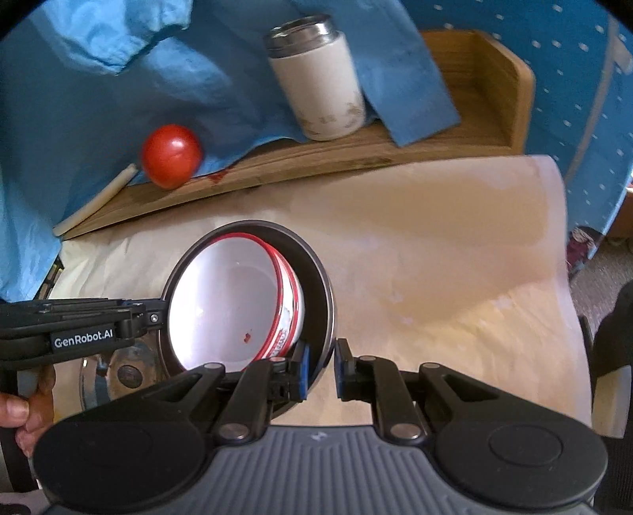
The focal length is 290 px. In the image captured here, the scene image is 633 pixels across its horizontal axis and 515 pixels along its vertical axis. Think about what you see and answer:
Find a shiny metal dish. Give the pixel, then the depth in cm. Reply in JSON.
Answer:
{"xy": [119, 372], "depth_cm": 26.6}

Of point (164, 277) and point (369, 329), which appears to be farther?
point (164, 277)

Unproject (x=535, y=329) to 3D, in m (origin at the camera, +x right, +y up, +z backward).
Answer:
(0.166, -0.042, -0.179)

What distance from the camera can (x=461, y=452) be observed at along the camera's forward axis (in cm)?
4.5

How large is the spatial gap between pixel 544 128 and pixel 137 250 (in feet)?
1.855

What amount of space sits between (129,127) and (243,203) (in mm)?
193

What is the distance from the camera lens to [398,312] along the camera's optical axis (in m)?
0.225

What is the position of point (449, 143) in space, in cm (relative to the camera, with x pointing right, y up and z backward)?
(10.6, 10.8, -20.8)

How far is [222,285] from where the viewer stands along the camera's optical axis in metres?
0.164

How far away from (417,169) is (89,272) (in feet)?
1.729

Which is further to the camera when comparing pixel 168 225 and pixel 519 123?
pixel 168 225

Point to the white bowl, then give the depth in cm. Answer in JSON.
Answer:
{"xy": [230, 305], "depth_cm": 16.1}

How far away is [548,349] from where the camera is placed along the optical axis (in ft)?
0.549

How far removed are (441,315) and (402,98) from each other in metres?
0.188

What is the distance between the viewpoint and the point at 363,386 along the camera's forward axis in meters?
0.094

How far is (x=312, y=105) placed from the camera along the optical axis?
0.713 ft

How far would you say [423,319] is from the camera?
216 mm

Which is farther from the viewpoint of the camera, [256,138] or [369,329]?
[256,138]

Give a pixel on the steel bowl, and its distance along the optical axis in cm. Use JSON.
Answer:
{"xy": [317, 285], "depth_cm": 14.1}

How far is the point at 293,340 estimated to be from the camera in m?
0.131
